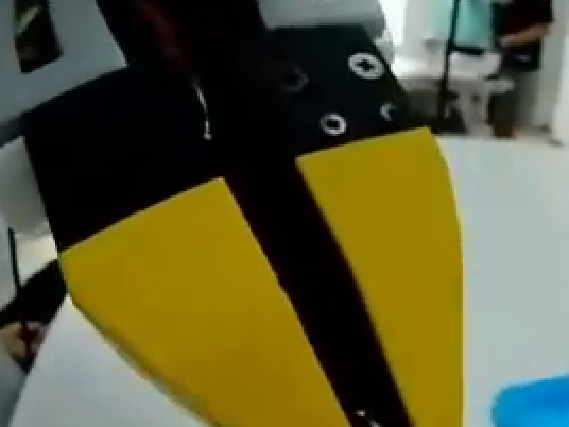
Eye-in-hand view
Which one's further back, point [459, 122] or point [281, 86]? Tell me briefly. Point [459, 122], I'd say.
Looking at this photo, what's the depth of point [550, 185]? Tell me briefly. Estimated at 501 millimeters.
Looking at this photo, what's the depth of point [56, 368]? Tell me briefly. Roughly 258 millimeters from the viewpoint.
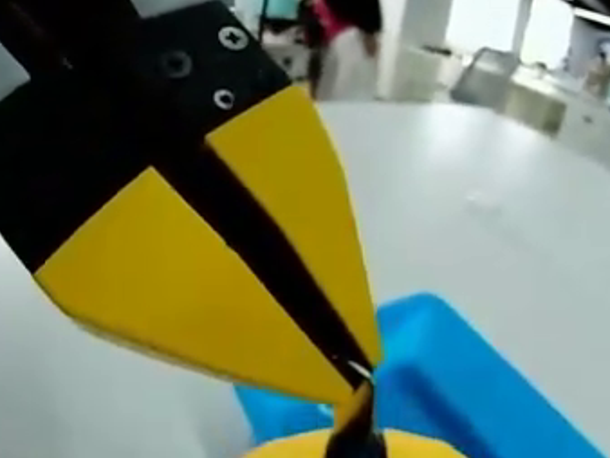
Which one's further back, point [360, 141] or the tweezers near [352, 431]? Tell me briefly. Point [360, 141], I'd say.
Looking at this photo, what's the depth of point [152, 215]? Tell me briefly. Estimated at 52 millimeters.
Looking at this photo, what's the depth of point [605, 73]? Tell me briefly. Roughly 3243 millimeters from the viewpoint.
